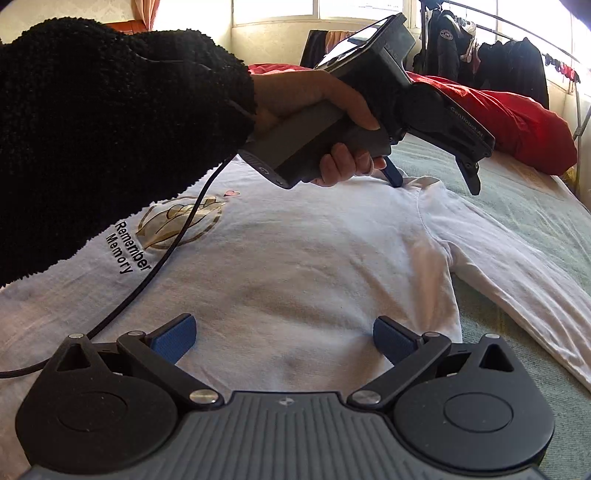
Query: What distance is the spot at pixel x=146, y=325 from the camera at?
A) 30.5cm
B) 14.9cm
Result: B) 14.9cm
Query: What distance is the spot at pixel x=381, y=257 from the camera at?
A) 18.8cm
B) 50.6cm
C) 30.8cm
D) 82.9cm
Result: A) 18.8cm
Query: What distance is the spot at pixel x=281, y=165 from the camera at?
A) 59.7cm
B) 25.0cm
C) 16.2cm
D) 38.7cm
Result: C) 16.2cm
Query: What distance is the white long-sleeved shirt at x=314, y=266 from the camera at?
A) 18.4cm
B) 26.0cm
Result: A) 18.4cm
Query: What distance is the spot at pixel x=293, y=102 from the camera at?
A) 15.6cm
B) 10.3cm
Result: A) 15.6cm
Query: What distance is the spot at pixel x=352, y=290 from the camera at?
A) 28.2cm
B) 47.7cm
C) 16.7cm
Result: C) 16.7cm
